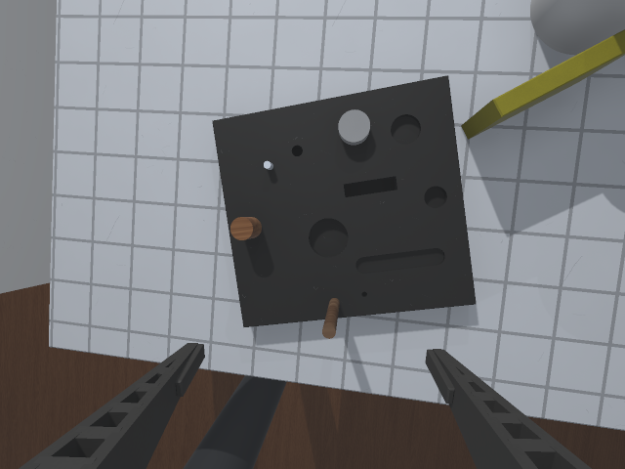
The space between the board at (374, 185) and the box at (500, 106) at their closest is 1 cm.
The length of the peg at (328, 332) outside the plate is 6 cm.
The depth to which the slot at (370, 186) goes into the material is 1 cm.
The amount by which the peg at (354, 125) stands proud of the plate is 1 cm.
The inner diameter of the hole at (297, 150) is 1 cm.
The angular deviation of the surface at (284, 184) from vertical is 90°.
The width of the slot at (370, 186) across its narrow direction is 1 cm.
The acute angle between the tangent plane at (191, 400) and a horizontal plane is 0°.
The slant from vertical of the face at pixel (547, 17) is 4°.
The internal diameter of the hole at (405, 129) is 2 cm.
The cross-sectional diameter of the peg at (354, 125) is 2 cm.
